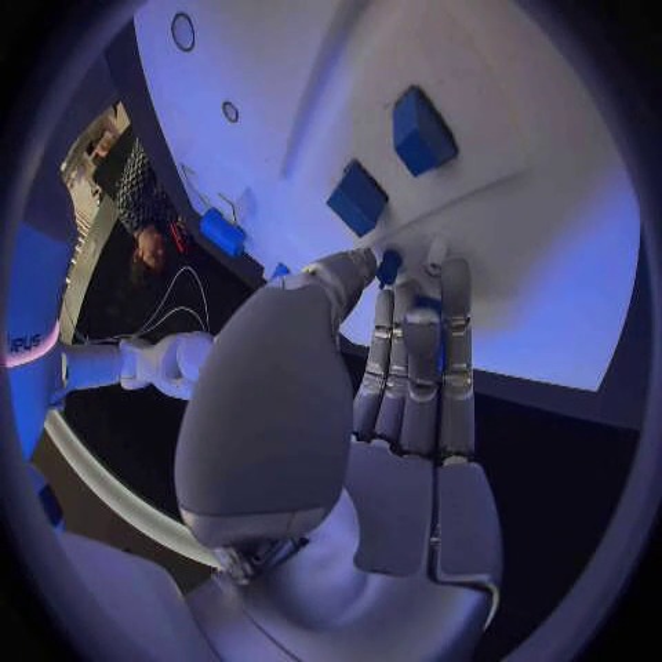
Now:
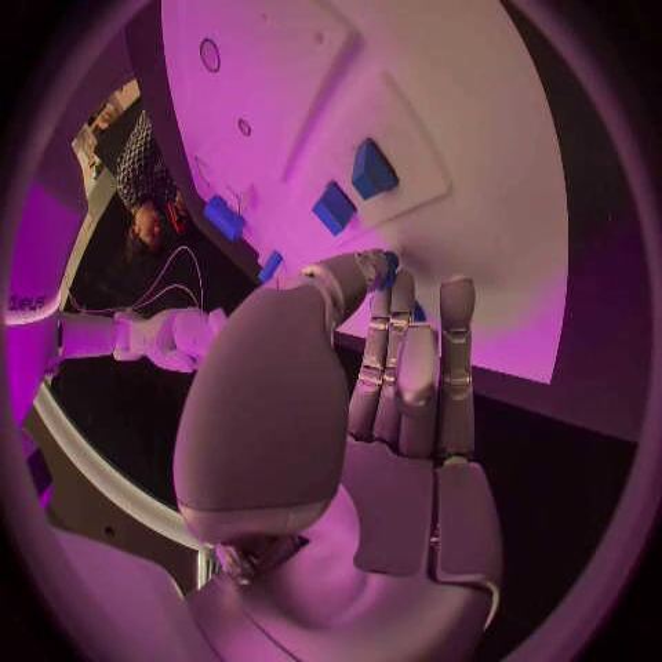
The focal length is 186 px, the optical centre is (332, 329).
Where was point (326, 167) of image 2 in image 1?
[343, 144]
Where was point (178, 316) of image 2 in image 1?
[182, 342]
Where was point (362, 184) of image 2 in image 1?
[410, 150]
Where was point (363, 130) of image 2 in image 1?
[401, 78]
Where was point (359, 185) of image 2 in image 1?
[405, 153]
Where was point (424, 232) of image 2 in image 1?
[480, 226]
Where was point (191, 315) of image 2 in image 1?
[196, 339]
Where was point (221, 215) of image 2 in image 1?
[219, 229]
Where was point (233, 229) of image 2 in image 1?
[233, 244]
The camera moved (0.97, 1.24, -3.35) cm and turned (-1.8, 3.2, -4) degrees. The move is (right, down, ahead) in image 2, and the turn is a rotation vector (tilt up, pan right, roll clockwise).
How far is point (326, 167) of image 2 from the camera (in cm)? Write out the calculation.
In image 1: (343, 144)
Lens distortion: too large to triangulate
Depth ≈ 9.8 cm
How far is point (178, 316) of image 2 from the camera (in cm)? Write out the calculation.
In image 1: (182, 342)
Lens distortion: too large to triangulate
Depth ≈ 30.6 cm
